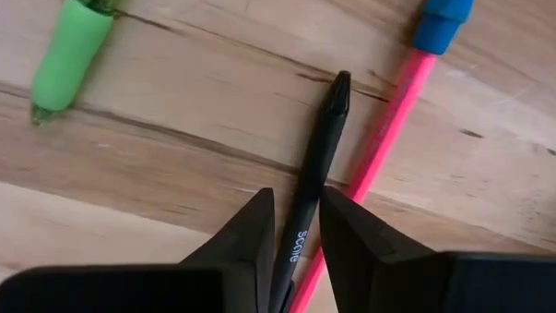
Q: Picture-wise, does getting the green marker seen at x=70, y=49 to the thin black pen seen at x=315, y=169 require moving it down or up?
A: down
Q: Which way in the frame, right or left, does the green marker seen at x=70, y=49 need to be nudged to align with the gripper?
A: right
Q: If someone slid the blue cap seen at x=440, y=24 over to the thin black pen seen at x=315, y=169, would it travel up or down in the frame?
A: down
Q: Horizontal direction for moving the blue cap seen at x=440, y=24 to the thin black pen seen at x=315, y=169? (left/right)
A: left
